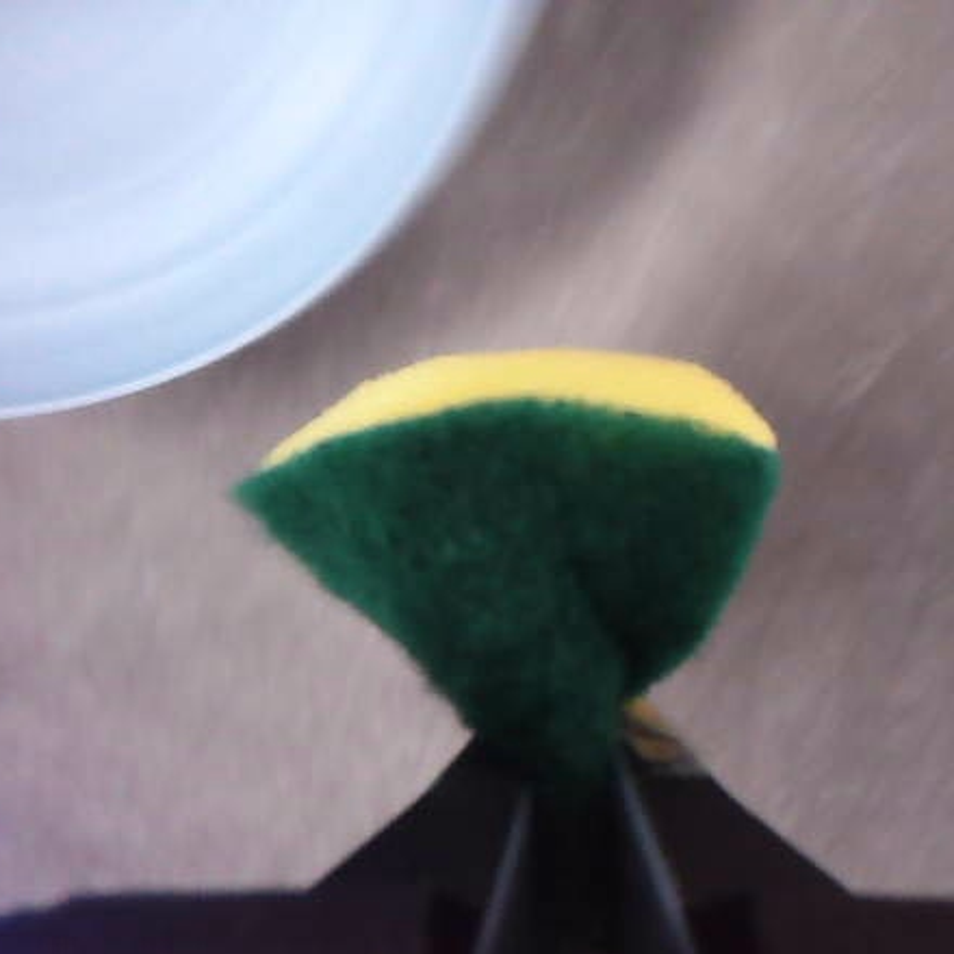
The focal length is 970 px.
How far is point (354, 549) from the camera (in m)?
0.119
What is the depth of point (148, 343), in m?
0.257
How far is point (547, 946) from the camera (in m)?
0.111
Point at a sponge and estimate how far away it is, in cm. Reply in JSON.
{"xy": [543, 514], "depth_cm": 11.4}
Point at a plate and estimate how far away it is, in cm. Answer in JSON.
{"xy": [113, 185], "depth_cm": 26.0}
